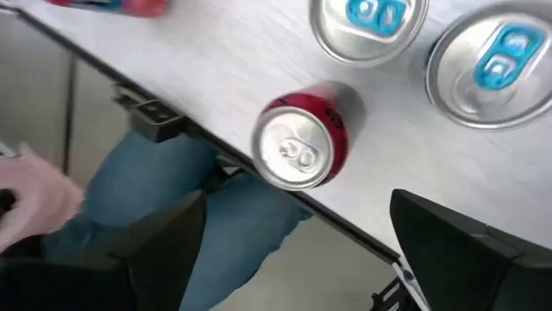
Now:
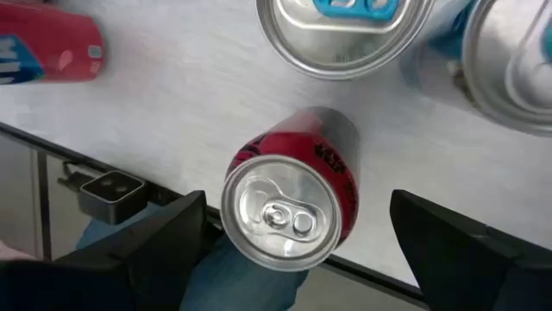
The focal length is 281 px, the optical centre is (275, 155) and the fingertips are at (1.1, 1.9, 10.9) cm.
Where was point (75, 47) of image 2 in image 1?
out of view
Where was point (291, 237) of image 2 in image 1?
[295, 166]
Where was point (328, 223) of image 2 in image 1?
[322, 163]
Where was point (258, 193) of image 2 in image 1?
[280, 132]
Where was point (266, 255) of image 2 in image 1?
[275, 177]
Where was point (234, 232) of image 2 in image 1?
[255, 156]
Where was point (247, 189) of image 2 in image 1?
[273, 128]
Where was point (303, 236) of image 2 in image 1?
[303, 168]
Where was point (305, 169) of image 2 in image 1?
[317, 123]
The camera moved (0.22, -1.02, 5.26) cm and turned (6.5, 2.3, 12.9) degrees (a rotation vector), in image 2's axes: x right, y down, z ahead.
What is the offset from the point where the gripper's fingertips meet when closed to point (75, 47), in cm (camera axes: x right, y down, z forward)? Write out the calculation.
Match in image 1: out of view, so can't triangulate
Estimated depth ~ 23.3 cm
Right of the camera ~ -16.8 cm
Down from the camera ~ -9.0 cm
Offset = (right, down, depth) - fingertips = (-16.8, -9.0, 23.3) - (1.1, 1.9, 10.9) = (-17.9, -10.9, 12.4) cm
Between the fingers? no
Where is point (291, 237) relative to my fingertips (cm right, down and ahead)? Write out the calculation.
Match in image 1: (295, 166)
Lens distortion: small
Corrected for the turn = (295, 166) rotated by (-6.5, -2.3, -12.9) degrees = (289, 194)
Shift in y = 194 - 237 = -43 px
Pixels from centre = 194 - 155 = 39 px
Depth = (focal length * move down - pixels from centre * move ahead) / shift = (281 * (-1.02) - 39 * 5.26) / (-43) = (-286.62 - 205.14) / (-43) = -491.76 / (-43) = 11.4 cm
Right of the camera = (x - centre x) * depth / focal length = (291 - 275) * 11.4 / 281 = 0.6 cm
Down from the camera = (y - centre y) * depth / focal length = (237 - 155) * 11.4 / 281 = 3.3 cm
Offset = (right, down, depth) - fingertips = (0.6, 3.3, 11.4) - (1.1, 1.9, 10.9) = (-0.5, 1.4, 0.5) cm
Between the fingers? maybe
